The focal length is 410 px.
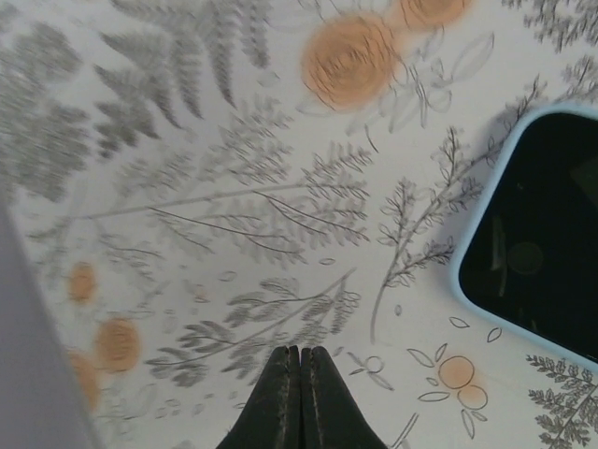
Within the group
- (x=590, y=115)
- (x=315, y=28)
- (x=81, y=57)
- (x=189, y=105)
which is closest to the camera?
(x=590, y=115)

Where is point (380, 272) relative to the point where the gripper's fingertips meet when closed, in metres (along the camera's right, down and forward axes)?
(0.032, -0.015, 0.065)

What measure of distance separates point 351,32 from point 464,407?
0.153m

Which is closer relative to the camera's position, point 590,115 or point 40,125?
point 590,115

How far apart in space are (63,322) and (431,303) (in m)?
0.190

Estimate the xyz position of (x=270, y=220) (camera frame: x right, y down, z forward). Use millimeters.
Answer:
(-13, -2, 177)

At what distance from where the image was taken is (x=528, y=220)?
0.434ft

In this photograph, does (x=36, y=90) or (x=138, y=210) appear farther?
(x=36, y=90)

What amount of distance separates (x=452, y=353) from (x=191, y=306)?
0.376 feet

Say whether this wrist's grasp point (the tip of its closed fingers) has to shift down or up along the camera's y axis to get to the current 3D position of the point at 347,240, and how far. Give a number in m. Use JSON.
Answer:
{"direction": "up", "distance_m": 0.028}

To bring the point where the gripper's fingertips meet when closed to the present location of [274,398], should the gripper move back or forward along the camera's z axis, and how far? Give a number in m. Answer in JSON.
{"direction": "back", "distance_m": 0.028}

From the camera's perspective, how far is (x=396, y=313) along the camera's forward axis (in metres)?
0.157

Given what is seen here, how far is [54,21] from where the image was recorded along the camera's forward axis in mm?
228

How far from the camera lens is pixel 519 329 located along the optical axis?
13.3 centimetres

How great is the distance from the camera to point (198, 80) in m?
0.193

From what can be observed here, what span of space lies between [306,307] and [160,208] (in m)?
0.088

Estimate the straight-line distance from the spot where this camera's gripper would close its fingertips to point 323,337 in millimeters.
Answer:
73

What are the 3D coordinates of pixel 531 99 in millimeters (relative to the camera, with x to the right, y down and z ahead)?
(83, -45, 145)

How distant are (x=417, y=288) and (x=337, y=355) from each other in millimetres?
42

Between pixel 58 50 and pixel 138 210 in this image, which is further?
pixel 58 50

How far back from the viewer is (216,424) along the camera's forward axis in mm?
181

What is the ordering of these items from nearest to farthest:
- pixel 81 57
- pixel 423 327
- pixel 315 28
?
pixel 423 327
pixel 315 28
pixel 81 57

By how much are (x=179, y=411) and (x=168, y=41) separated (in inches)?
7.07

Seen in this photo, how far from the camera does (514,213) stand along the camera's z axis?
0.134 meters

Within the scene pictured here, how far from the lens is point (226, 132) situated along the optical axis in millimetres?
186

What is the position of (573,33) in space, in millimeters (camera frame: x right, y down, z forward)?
(96, -67, 141)

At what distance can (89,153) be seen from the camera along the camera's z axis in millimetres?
214
